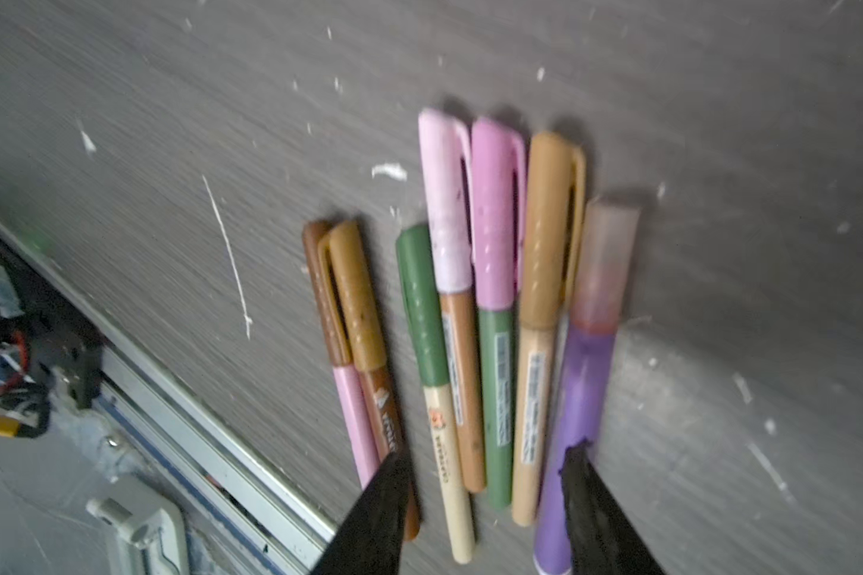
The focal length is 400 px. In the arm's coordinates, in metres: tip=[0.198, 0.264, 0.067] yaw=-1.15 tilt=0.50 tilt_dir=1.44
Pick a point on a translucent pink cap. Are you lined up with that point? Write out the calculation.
Translucent pink cap: pixel (610, 220)
Going straight down, the gripper lands at: (542, 375)
Error right in the picture ≈ 0.019 m
Error up in the picture ≈ 0.051 m
Picture right, in the arm's axes = (cos(yaw), sin(yaw)) = (cos(-1.15), sin(-1.15)) = (0.408, -0.913)
Picture up, in the arm's axes = (-sin(yaw), cos(yaw)) = (0.913, 0.408)
Move = error right × picture right + error up × picture up = 0.019 × (0.408, -0.913) + 0.051 × (0.913, 0.408) = (0.054, 0.003) m
New position = tip + move = (0.198, 0.264) + (0.054, 0.003) = (0.252, 0.267) m
Distance to move = √(0.054² + 0.003²) = 0.054 m
Lined up (within 0.02 m)? 0.054 ≥ 0.02, so no
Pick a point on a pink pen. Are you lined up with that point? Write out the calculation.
Pink pen: pixel (499, 145)
Going straight down, the gripper lands at: (542, 375)
Error right in the picture ≈ -0.016 m
Error up in the picture ≈ 0.071 m
Picture right, in the arm's axes = (cos(yaw), sin(yaw)) = (cos(-1.15), sin(-1.15)) = (0.408, -0.913)
Picture up, in the arm's axes = (-sin(yaw), cos(yaw)) = (0.913, 0.408)
Move = error right × picture right + error up × picture up = -0.016 × (0.408, -0.913) + 0.071 × (0.913, 0.408) = (0.058, 0.044) m
New position = tip + move = (0.198, 0.264) + (0.058, 0.044) = (0.256, 0.308) m
Distance to move = √(0.058² + 0.044²) = 0.073 m
Lined up (within 0.02 m)? 0.073 ≥ 0.02, so no
